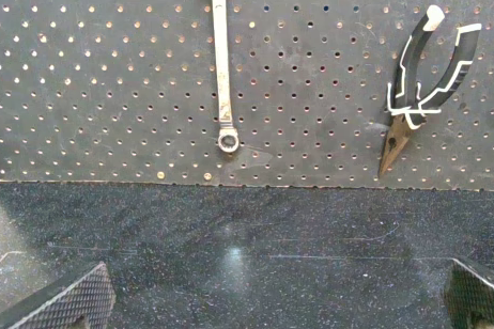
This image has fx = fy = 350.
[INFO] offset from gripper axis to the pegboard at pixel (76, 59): Left by 20.2 centimeters, up by 0.9 centimeters
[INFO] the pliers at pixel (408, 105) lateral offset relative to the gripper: Right by 11.7 centimeters
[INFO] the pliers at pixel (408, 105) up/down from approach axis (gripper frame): Down by 3.1 centimeters
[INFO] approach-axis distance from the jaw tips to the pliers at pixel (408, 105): 25.5 centimeters
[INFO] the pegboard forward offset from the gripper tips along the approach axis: 25.2 centimeters
